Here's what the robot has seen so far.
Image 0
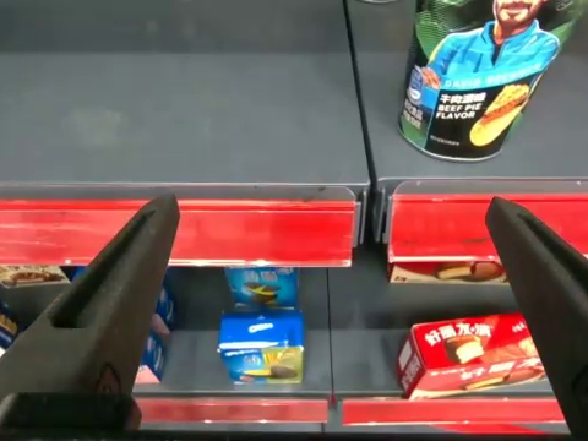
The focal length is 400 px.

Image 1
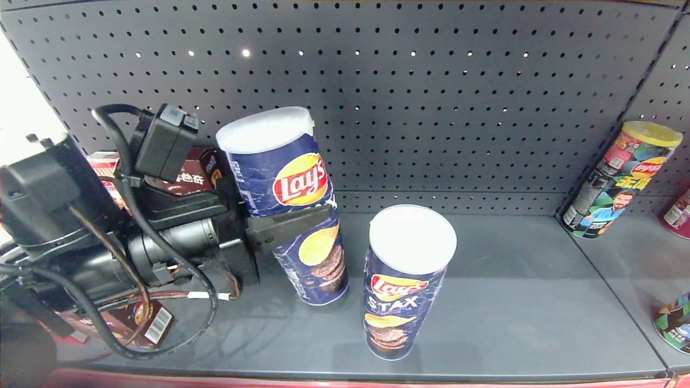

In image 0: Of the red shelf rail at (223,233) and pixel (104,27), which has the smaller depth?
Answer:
The red shelf rail at (223,233) is nearer the lens.
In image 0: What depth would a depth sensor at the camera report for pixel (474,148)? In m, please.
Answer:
It's 0.209 m away.
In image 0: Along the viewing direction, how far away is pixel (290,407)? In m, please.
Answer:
0.537 m or so.
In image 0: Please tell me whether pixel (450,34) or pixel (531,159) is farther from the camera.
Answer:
I think pixel (531,159).
